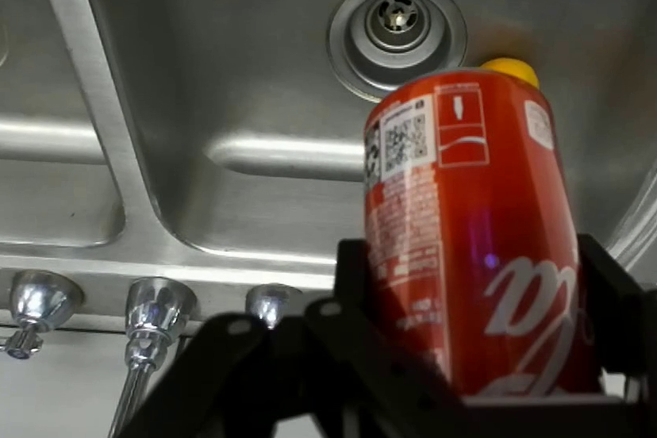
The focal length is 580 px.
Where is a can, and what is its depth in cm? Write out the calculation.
Pixel: (471, 189)
Opposite edges: (368, 255), (572, 221)
Size in the image = sqrt((572 - 368)^2 + (255 - 221)^2) = 207 px
Actual size ≈ 5.1 cm
Depth = focal length * actual size / size in the image = 580 * 5.1 / 207 = 14.3 cm
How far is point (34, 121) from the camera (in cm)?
51.0
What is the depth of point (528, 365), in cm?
12.1
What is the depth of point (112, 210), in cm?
47.7
